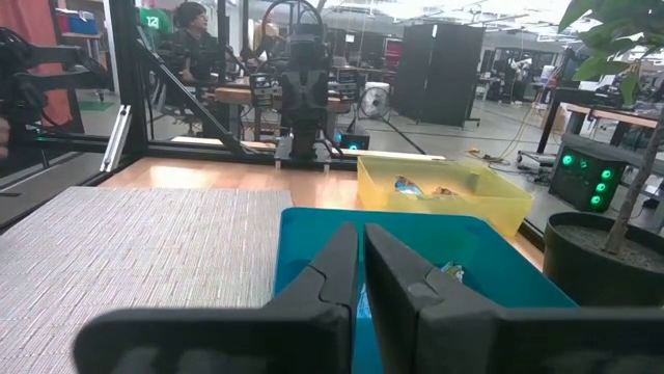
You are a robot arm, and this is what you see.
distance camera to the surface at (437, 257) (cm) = 43
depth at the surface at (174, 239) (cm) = 43
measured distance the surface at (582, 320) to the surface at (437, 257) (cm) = 42
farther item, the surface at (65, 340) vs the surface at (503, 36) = surface at (503, 36)
